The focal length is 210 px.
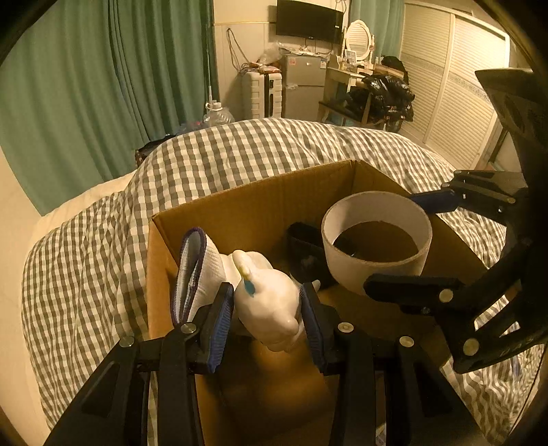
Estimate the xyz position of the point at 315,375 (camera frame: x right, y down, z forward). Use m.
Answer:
(0.045, 0.125, 0.157)

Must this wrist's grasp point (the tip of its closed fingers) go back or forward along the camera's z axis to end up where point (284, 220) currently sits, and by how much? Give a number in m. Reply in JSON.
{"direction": "forward", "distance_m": 0.078}

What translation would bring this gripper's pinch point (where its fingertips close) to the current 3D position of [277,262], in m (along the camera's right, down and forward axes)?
(0.014, -0.004, 0.109)

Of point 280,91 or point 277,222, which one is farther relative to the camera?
point 280,91

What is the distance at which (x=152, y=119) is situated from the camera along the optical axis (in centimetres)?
162.4

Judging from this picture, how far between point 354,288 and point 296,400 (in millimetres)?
118

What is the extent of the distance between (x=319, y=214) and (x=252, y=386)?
18.5cm

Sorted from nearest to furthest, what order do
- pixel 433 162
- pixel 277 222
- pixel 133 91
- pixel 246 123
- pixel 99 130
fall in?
pixel 277 222 → pixel 246 123 → pixel 433 162 → pixel 99 130 → pixel 133 91

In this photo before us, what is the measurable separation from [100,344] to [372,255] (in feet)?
1.221

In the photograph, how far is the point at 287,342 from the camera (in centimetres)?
11.4

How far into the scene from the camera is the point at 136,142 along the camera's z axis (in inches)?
62.22

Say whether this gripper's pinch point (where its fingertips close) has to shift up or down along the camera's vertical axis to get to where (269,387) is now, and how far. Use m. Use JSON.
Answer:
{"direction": "down", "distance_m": 0.098}

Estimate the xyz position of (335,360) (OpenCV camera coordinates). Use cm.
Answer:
(2.5, 4.4, 6.3)

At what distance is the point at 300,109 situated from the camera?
1.656 m

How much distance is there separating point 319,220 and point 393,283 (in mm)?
146

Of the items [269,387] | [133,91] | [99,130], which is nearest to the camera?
[269,387]

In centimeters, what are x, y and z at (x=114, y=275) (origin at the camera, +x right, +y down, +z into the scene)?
(-19.7, 5.2, 22.3)

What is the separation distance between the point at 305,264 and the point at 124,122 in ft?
6.479

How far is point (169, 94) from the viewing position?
1514mm

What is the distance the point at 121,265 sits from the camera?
0.215 meters

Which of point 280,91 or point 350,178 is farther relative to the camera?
point 280,91

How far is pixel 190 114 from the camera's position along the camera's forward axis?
1.751 meters

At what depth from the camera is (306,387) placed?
150 mm

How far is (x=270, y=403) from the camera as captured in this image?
142mm

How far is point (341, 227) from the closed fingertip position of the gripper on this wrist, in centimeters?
8.2

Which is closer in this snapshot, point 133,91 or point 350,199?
point 350,199

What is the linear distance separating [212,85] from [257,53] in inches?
20.76
